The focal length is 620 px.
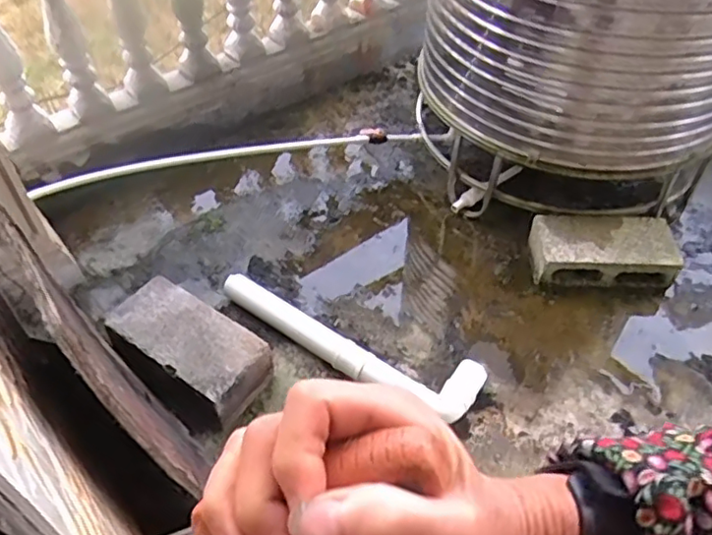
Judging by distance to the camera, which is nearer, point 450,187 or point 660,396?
point 660,396

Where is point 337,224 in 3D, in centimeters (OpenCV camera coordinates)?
(-5.8, -13.6, 197.2)

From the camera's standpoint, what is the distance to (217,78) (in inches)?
82.99

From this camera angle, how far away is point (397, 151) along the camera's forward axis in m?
2.15

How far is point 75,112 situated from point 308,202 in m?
0.79

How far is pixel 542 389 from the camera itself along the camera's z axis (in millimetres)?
1586

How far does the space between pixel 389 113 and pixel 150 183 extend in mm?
914

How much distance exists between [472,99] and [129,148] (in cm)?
115.4

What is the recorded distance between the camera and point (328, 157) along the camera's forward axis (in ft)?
7.19

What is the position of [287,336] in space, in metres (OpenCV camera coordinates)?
(-0.182, 0.185, 1.650)

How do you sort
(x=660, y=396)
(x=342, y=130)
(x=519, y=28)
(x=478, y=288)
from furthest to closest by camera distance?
(x=342, y=130) → (x=478, y=288) → (x=660, y=396) → (x=519, y=28)

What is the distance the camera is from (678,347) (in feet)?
5.38

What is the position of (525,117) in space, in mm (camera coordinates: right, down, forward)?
(451, -399, 1645)

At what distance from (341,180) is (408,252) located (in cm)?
36.8

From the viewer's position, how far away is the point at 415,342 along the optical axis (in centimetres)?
167.5

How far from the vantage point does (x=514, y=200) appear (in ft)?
6.05

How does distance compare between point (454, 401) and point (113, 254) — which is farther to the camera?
point (113, 254)

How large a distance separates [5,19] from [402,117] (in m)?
1.29

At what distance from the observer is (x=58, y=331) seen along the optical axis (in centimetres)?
55.8

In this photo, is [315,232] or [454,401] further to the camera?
[315,232]

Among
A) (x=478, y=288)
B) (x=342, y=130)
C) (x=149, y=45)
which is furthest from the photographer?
(x=342, y=130)

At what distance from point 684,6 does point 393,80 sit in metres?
1.30

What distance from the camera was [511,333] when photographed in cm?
168.3
